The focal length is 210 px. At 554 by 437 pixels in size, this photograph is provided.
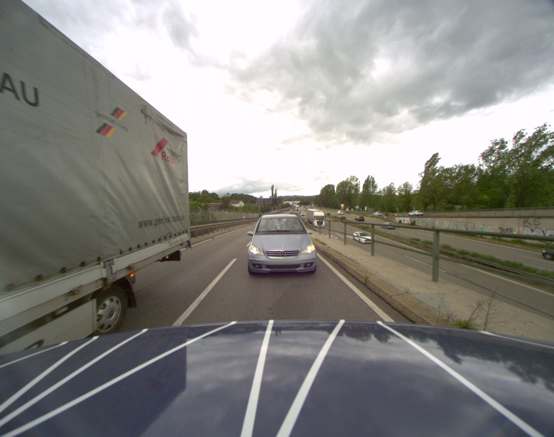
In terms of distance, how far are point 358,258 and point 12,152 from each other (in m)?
7.35

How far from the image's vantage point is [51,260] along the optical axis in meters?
1.74

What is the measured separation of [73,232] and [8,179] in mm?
657

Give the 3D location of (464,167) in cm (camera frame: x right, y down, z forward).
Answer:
(4459, -1225, 5122)

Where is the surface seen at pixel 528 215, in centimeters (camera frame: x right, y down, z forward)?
(3401, -41, 2942)

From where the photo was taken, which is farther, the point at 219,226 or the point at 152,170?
the point at 219,226

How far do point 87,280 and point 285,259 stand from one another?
370 cm

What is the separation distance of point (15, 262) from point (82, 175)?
36.1 inches

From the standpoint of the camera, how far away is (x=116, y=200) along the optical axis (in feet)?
8.17

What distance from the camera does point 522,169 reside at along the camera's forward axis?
132 ft

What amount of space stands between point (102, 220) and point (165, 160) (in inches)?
67.3

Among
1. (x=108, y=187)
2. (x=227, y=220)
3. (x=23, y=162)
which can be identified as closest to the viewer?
(x=23, y=162)

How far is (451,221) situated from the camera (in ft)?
139

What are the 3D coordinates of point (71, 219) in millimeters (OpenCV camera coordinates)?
(-1915, 13, 1897)

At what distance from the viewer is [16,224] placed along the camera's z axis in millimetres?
1473

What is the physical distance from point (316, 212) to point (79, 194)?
53.8m

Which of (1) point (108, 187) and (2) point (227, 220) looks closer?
(1) point (108, 187)

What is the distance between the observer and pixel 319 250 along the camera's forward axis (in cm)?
868

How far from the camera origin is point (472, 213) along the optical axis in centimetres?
4508

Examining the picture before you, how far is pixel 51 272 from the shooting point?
1735 mm

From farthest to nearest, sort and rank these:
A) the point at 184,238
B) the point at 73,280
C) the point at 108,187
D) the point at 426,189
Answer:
the point at 426,189
the point at 184,238
the point at 108,187
the point at 73,280

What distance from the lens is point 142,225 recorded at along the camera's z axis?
2997 millimetres

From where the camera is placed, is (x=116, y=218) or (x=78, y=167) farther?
(x=116, y=218)
